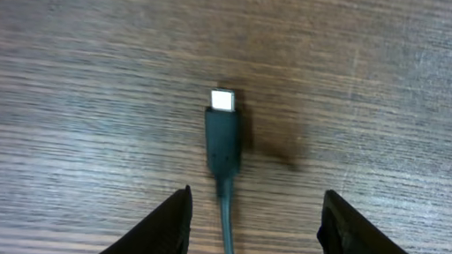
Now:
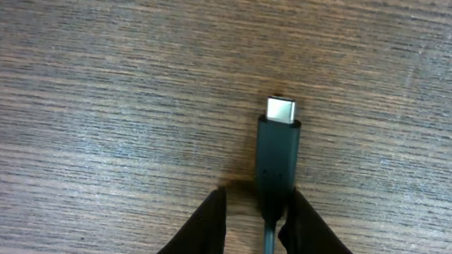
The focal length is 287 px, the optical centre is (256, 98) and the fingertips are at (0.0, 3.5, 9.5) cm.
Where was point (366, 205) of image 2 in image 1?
[325, 175]
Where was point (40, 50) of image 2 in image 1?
[28, 35]
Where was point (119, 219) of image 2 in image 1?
[101, 194]
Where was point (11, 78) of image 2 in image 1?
[1, 61]
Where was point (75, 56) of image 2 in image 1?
[61, 40]
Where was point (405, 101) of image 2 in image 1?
[354, 80]
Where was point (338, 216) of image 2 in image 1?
[301, 186]
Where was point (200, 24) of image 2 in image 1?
[175, 12]
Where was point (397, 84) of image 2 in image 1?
[346, 65]
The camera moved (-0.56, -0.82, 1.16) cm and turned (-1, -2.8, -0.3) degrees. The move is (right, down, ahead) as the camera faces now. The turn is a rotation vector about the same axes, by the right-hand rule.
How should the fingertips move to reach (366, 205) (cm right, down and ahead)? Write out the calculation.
In image 1: (325, 175)
Lens distortion: small
With the camera's turn undone = (325, 175) rotated by (1, 2.8, 0.3) degrees = (339, 171)
Shift in y = 171 - 205 = -34 px
Pixels from centre = 171 - 98 = 73 px
Depth = (focal length × move down - pixels from centre × move ahead) / shift = (287 × (-0.82) - 73 × 1.16) / (-34) = (-235.34 - 84.68) / (-34) = -320.02 / (-34) = 9.4 cm
Right of the camera = (x - centre x) × depth / focal length = (366 - 256) × 9.4 / 287 = 3.6 cm
Down from the camera = (y - centre y) × depth / focal length = (205 - 98) × 9.4 / 287 = 3.5 cm
From the fingertips = (right, down, depth) - fingertips = (3.6, 3.5, 9.4) - (0.0, 3.5, 9.5) = (3.6, 0.0, -0.1) cm
Between the fingers? maybe
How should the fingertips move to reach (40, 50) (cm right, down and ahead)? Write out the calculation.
In image 1: (28, 35)
Lens distortion: small
With the camera's turn undone = (28, 35) rotated by (1, 2.8, 0.3) degrees = (50, 31)
Shift in y = 31 - 50 = -19 px
Pixels from centre = 31 - 98 = -67 px
Depth = (focal length × move down - pixels from centre × move ahead) / shift = (287 × (-0.82) - (-67) × 1.16) / (-19) = (-235.34 - (-77.72)) / (-19) = -157.62 / (-19) = 8.3 cm
Right of the camera = (x - centre x) × depth / focal length = (40 - 256) × 8.3 / 287 = -6.2 cm
Down from the camera = (y - centre y) × depth / focal length = (50 - 98) × 8.3 / 287 = -1.4 cm
From the fingertips = (right, down, depth) - fingertips = (-6.2, -1.4, 8.3) - (0.0, 3.5, 9.5) = (-6.2, -4.9, -1.2) cm
Between the fingers? no
